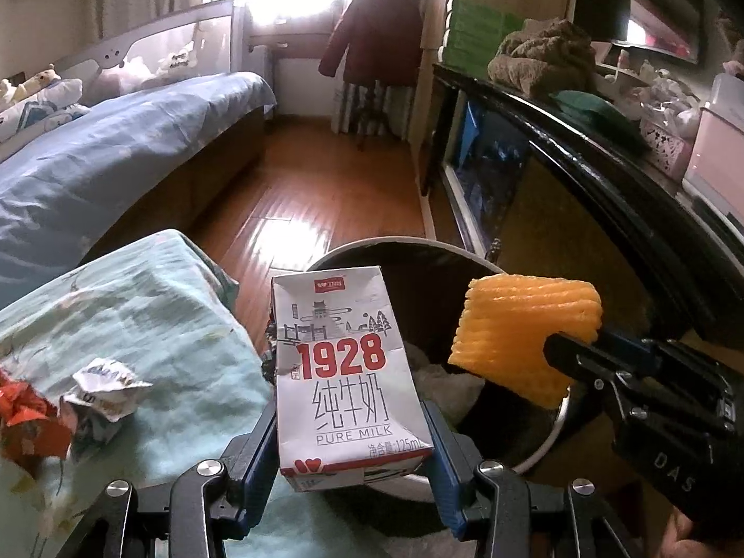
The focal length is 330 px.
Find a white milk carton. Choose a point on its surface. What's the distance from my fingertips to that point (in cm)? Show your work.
Where the fingertips would meet: pixel (348, 409), depth ≈ 13.1 cm
White milk carton: pixel (351, 424), depth ≈ 9.6 cm
Ahead = object depth - fingertip depth = 9.6 - 13.1 = -3.5 cm
Right of the fingertips ≈ 0.1 cm
Down from the fingertips ≈ -0.4 cm
Total distance = √(ahead² + right² + down²) = √((-3.5)² + 0.1² + (-0.4)²) = 3.5 cm
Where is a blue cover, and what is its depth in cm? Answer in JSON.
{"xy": [141, 134], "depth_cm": 60.1}
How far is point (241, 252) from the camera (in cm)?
105.6
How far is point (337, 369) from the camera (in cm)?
10.9
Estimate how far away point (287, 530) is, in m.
0.141
